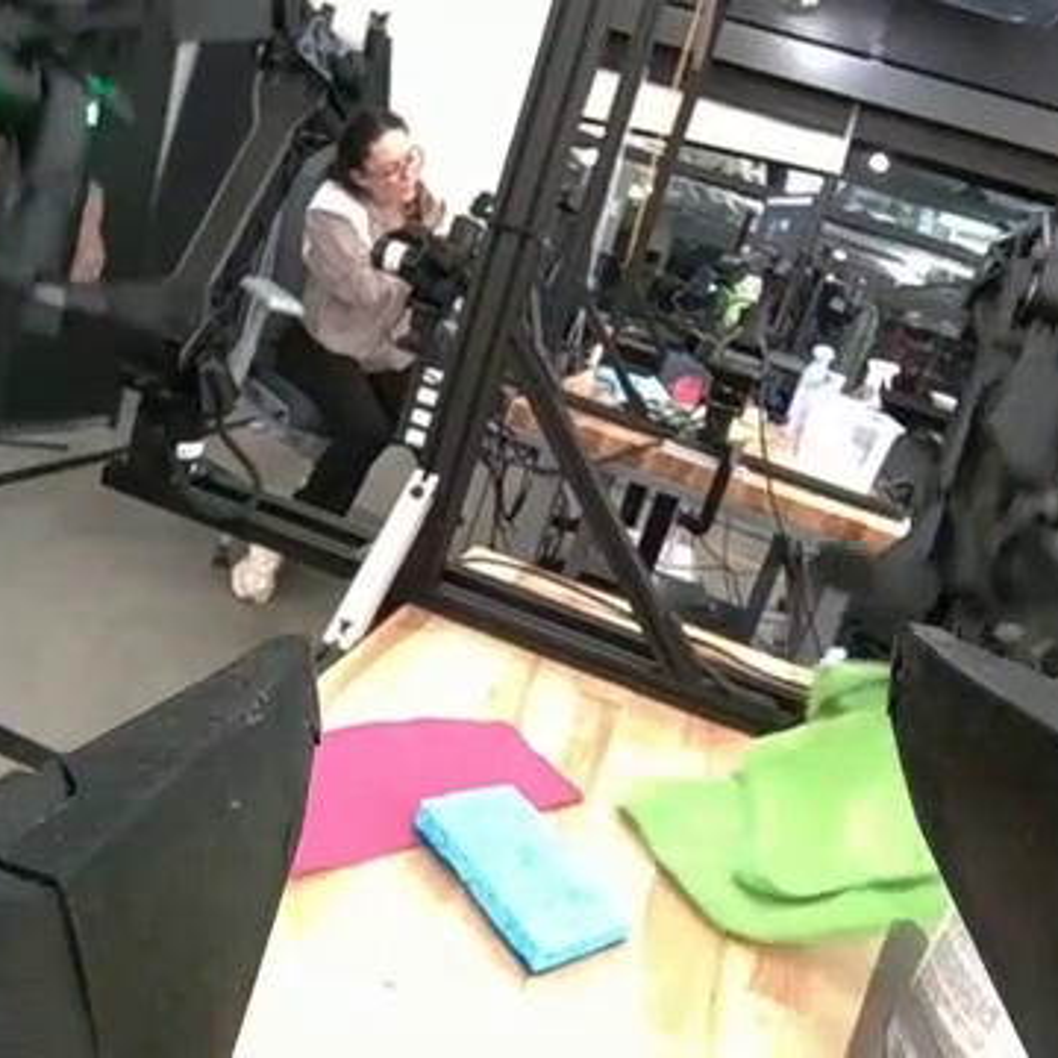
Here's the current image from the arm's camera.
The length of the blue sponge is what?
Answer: 10.4 cm.
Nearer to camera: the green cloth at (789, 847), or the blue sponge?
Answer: The blue sponge.
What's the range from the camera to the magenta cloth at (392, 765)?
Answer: 54.0 cm.
